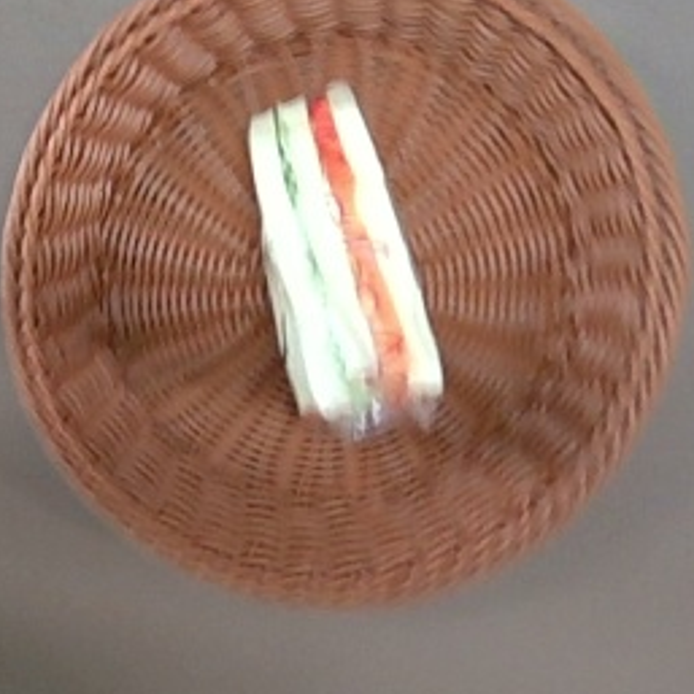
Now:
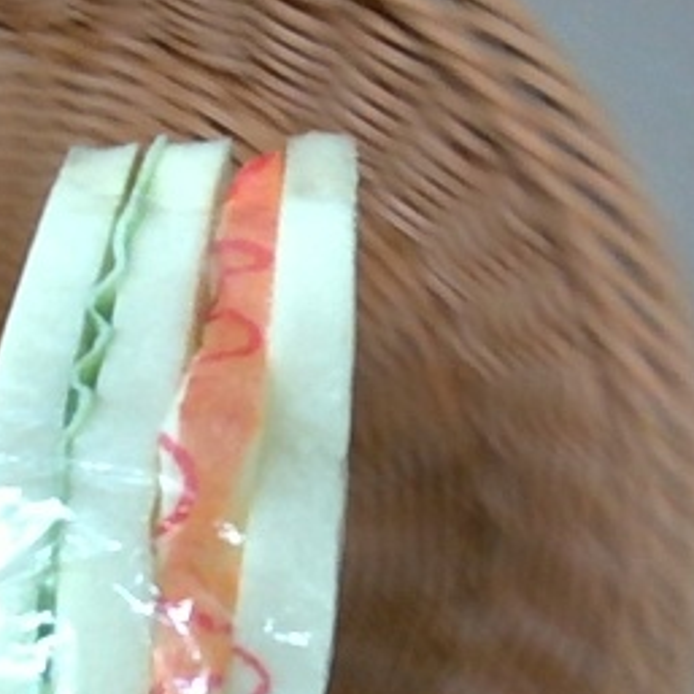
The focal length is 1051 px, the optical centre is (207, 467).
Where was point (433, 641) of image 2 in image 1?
[562, 284]
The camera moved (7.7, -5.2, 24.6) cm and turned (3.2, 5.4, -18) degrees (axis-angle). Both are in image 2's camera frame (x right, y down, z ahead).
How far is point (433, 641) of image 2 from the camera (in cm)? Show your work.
In image 1: (562, 284)
Lens distortion: small
Without the rotation = (562, 284) rotated by (-3.2, -5.4, 18) degrees = (483, 447)
Shift in y = 447 − 641 = -194 px
Pixels from centre = 447 − 467 = -20 px
Depth = (focal length × move down − pixels from centre × move ahead) / shift = (1051 × (-5.2) − (-20) × 24.6) / (-194) = (-5465.2 − (-492)) / (-194) = -4973.2 / (-194) = 25.6 cm
